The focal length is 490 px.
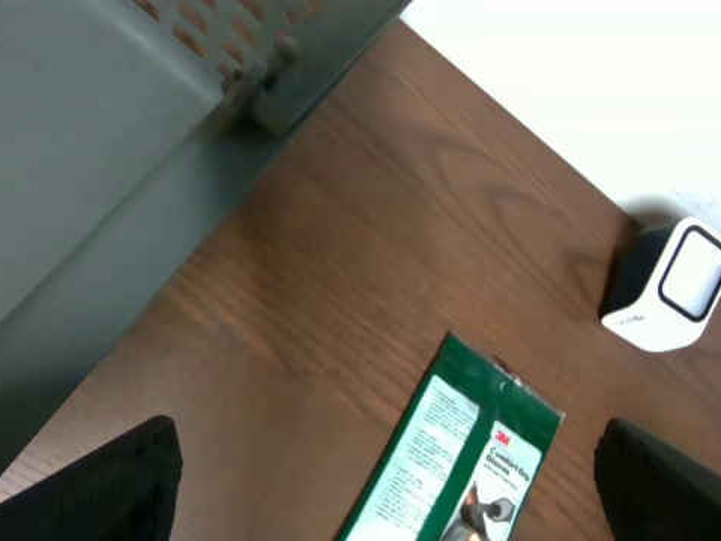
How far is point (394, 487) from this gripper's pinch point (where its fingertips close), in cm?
31.1

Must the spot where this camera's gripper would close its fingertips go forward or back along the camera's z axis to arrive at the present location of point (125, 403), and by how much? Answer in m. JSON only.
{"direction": "forward", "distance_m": 0.238}

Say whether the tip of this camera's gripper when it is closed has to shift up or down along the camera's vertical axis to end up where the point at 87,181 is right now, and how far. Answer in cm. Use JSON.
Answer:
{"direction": "up", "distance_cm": 9.6}

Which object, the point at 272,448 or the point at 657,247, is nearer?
the point at 272,448

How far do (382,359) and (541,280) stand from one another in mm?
194

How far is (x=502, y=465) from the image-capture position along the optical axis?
411 millimetres

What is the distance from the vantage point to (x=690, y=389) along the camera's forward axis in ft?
1.75

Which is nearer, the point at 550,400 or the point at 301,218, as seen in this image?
the point at 301,218

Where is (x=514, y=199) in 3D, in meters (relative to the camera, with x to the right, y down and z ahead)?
(0.158, -0.073, 0.492)

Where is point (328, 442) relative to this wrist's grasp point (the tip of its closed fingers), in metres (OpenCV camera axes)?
(-0.029, 0.097, 0.279)

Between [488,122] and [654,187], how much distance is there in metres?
0.20

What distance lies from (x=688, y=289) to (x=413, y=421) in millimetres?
307

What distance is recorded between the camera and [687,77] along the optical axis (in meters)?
0.40

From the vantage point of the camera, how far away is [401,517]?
370mm

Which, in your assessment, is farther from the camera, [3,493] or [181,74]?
[181,74]

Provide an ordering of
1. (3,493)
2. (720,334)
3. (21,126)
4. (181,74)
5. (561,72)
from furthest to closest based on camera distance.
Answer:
(720,334) > (561,72) > (181,74) > (21,126) > (3,493)

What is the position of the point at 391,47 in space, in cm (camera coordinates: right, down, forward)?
(3.1, -21.8, 47.6)

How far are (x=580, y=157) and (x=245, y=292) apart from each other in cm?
38.6

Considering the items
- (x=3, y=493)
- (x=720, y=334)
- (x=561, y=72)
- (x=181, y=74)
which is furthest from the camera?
(x=720, y=334)

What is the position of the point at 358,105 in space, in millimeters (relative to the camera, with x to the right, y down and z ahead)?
(-1, -150, 447)

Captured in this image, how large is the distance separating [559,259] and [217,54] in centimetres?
37.1

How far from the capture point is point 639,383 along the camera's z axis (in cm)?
50.5

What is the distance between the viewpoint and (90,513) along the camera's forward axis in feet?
0.23

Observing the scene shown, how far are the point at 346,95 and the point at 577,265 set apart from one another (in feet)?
0.97

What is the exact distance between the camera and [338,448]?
0.38m

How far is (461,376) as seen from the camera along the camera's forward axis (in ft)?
1.39

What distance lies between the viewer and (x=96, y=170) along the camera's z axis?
0.35 meters
